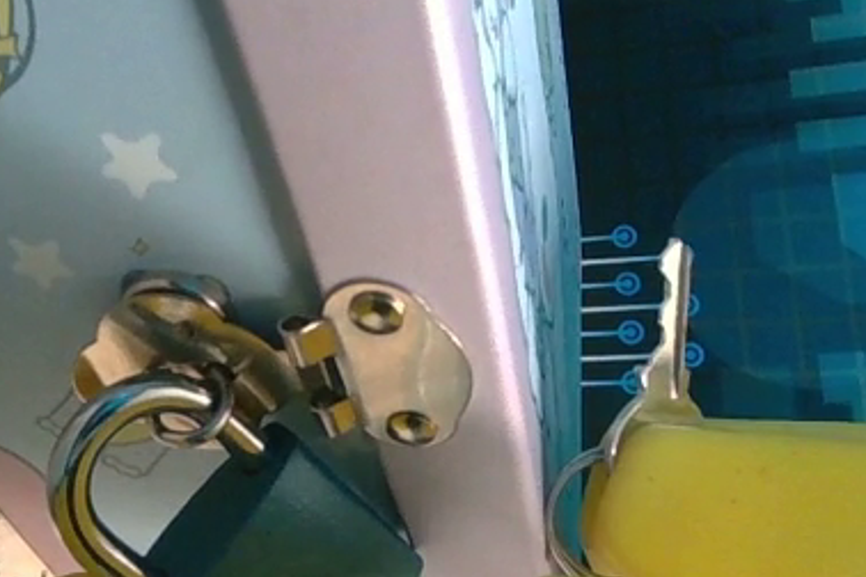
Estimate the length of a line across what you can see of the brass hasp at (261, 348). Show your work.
Actual span ≈ 3.6 cm
Edges: (98, 331), (467, 371)
Span in the image = √((467 − 98)² + (371 − 331)²) = 371 px
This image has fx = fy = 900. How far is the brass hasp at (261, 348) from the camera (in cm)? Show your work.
Depth = focal length × actual span ÷ span in the image = 900 × 3.6 ÷ 371 = 8.7 cm
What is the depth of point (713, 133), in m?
0.667
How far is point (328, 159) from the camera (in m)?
0.072
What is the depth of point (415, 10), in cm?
6.1
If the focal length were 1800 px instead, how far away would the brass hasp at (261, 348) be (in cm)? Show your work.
Depth = focal length × actual span ÷ span in the image = 1800 × 3.6 ÷ 371 = 17.5 cm
